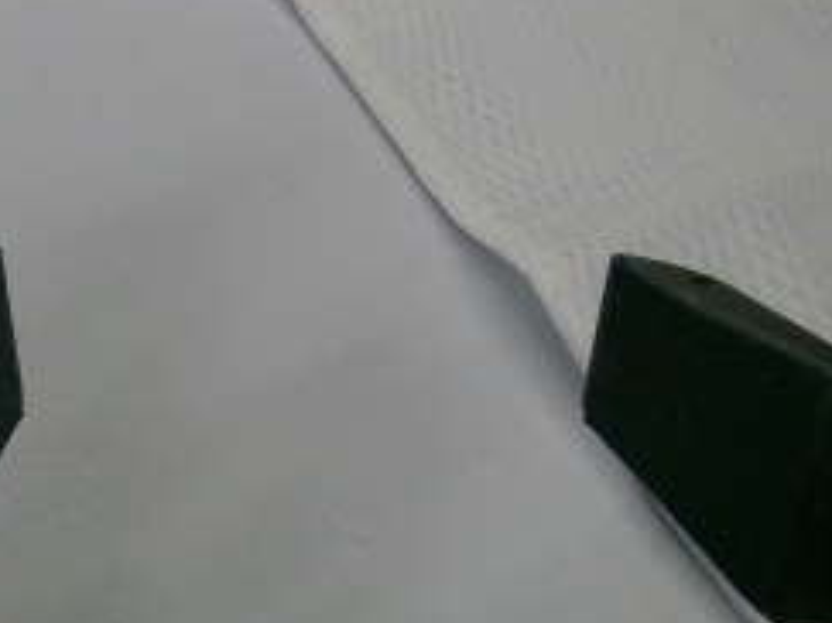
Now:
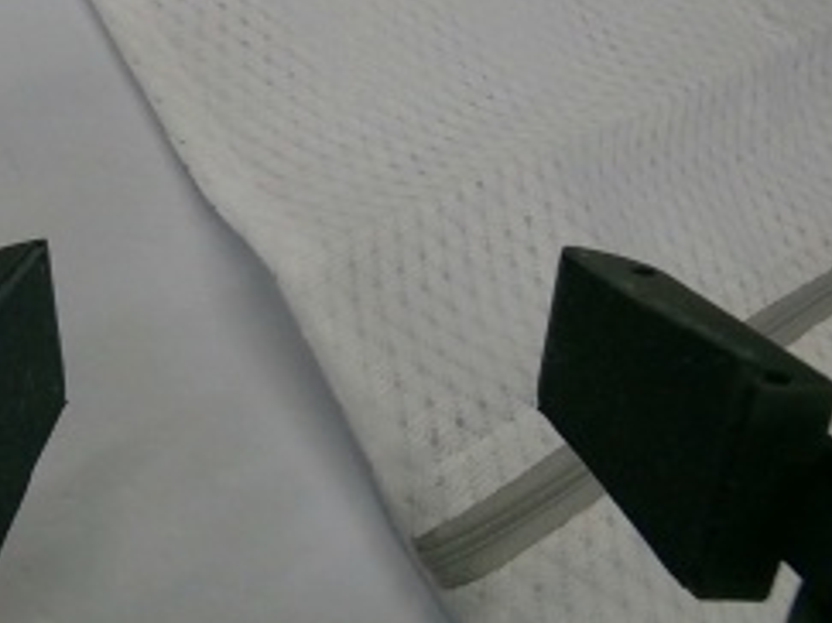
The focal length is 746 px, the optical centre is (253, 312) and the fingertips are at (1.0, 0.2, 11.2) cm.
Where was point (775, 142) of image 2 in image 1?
out of view
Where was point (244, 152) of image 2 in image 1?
[482, 190]
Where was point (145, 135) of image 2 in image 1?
[399, 176]
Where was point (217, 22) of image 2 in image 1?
[447, 91]
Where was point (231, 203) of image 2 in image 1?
[479, 227]
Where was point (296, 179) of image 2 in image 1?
[529, 210]
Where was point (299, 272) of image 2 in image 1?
[549, 276]
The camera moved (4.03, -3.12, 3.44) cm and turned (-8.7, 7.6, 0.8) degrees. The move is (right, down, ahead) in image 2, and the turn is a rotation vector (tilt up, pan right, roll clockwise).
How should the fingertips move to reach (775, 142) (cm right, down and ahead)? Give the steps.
In image 1: out of view, so can't triangulate
Depth ≈ 23.0 cm
Right of the camera ≈ 16.3 cm
Down from the camera ≈ -5.3 cm
From the fingertips = (right, down, depth) − fingertips = (16.3, -5.3, 23.0) − (1.0, 0.2, 11.2) = (15.3, -5.5, 11.8) cm
Between the fingers? no
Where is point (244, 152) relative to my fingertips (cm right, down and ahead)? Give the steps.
In image 1: (482, 190)
Lens distortion: small
With the camera's turn undone = (482, 190) rotated by (8.7, -7.6, -0.8) degrees = (381, 73)
Disparity in x = 381 − 244 = 137 px
Pixels from centre = 381 − 253 = 128 px
Depth = (focal length × move right − pixels from centre × move ahead) ÷ disparity = (746 × 4.03 − 128 × 3.44) ÷ 137 = (3006.38 − 440.32) ÷ 137 = 2566.06 ÷ 137 = 18.7 cm
Right of the camera = (x − centre x) × depth ÷ focal length = (244 − 253) × 18.7 ÷ 746 = -0.2 cm
Down from the camera = (y − centre y) × depth ÷ focal length = (152 − 312) × 18.7 ÷ 746 = -4.0 cm
From the fingertips = (right, down, depth) − fingertips = (-0.2, -4.0, 18.7) − (1.0, 0.2, 11.2) = (-1.2, -4.2, 7.5) cm
Between the fingers? no
